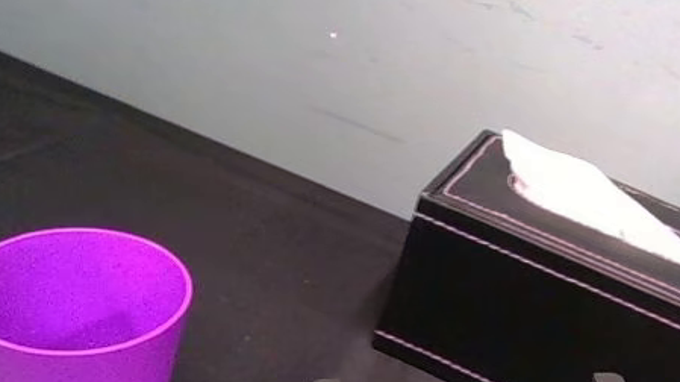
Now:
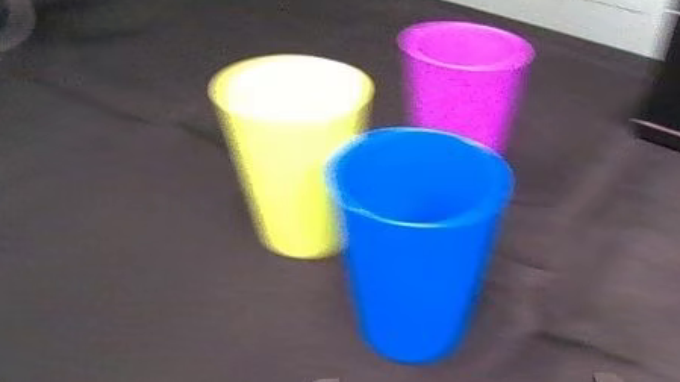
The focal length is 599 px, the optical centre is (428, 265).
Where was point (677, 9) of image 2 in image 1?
[414, 209]
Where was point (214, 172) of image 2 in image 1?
out of view
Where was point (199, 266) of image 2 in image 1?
out of view
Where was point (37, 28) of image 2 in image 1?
out of view
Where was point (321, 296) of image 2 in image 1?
out of view
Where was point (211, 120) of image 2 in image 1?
out of view
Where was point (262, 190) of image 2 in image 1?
out of view
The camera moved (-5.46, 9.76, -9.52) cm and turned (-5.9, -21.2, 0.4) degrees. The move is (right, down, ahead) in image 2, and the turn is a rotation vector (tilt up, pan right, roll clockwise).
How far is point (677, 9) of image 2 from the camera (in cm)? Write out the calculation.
Match in image 1: (414, 209)
Lens distortion: small
Without the rotation = (414, 209) rotated by (5.9, 21.2, -0.4) degrees = (646, 139)
Shift in y = 139 − 9 = 130 px
Pixels from centre = 139 − 265 = -126 px
Depth = (focal length × move down − pixels from centre × move ahead) / shift = (599 × 9.76 − (-126) × (-9.52)) / 130 = (5846.24 − 1199.52) / 130 = 4646.72 / 130 = 35.7 cm
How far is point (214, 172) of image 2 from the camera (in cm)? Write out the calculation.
Match in image 1: out of view, so can't triangulate
Depth by eye ≈ 35.2 cm
